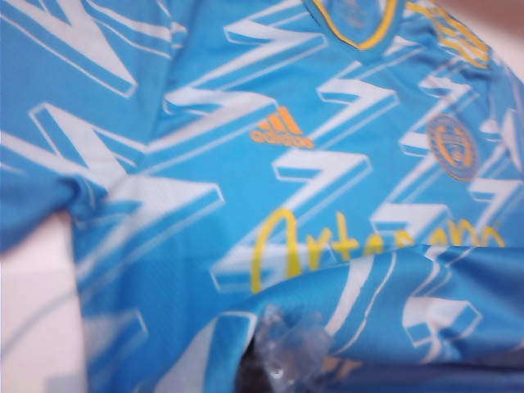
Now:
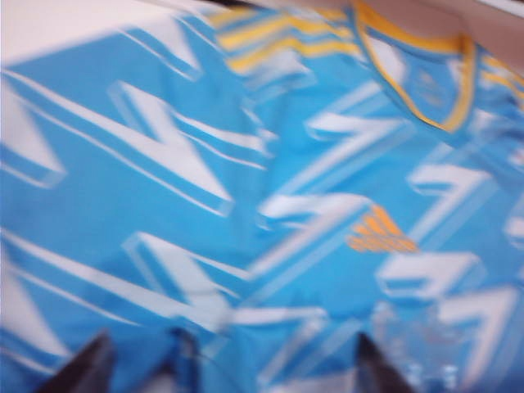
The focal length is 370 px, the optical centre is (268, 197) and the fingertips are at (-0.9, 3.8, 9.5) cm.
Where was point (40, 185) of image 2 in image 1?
out of view
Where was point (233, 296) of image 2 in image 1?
[130, 165]
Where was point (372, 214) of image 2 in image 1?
[276, 114]
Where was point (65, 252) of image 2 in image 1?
out of view
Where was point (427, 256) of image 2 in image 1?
[322, 154]
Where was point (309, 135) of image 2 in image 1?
[224, 37]
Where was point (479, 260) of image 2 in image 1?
[369, 162]
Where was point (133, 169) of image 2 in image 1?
[41, 46]
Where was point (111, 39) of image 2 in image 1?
out of view
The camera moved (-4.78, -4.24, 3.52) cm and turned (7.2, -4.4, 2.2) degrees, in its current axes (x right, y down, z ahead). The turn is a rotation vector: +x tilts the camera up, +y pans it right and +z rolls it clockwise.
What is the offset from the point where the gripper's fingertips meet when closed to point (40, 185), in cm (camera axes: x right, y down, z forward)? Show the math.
In image 1: out of view, so can't triangulate
Depth ≈ 19.1 cm
Right of the camera = (x − centre x) × depth / focal length = (40 − 268) × 19.1 / 370 = -11.8 cm
Down from the camera = (y − centre y) × depth / focal length = (185 − 197) × 19.1 / 370 = -0.6 cm
From the fingertips = (right, down, depth) − fingertips = (-11.8, -0.6, 19.1) − (-0.9, 3.8, 9.5) = (-10.9, -4.4, 9.6) cm
Between the fingers? no
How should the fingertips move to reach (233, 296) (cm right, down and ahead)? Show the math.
In image 1: (130, 165)
Lens distortion: small
Corrected for the turn = (130, 165) rotated by (-7.2, 4.4, -2.2) degrees = (162, 216)
Disparity in y = 216 − 296 = -80 px
Pixels from centre = 216 − 197 = 19 px
Depth = (focal length × move down − pixels from centre × move ahead) / disparity = (370 × (-4.24) − 19 × 3.52) / (-80) = (-1568.8 − 66.88) / (-80) = -1635.68 / (-80) = 20.4 cm
Right of the camera = (x − centre x) × depth / focal length = (233 − 268) × 20.4 / 370 = -1.9 cm
Down from the camera = (y − centre y) × depth / focal length = (296 − 197) × 20.4 / 370 = 5.5 cm
From the fingertips = (right, down, depth) − fingertips = (-1.9, 5.5, 20.4) − (-0.9, 3.8, 9.5) = (-1.0, 1.7, 10.9) cm
Between the fingers? no
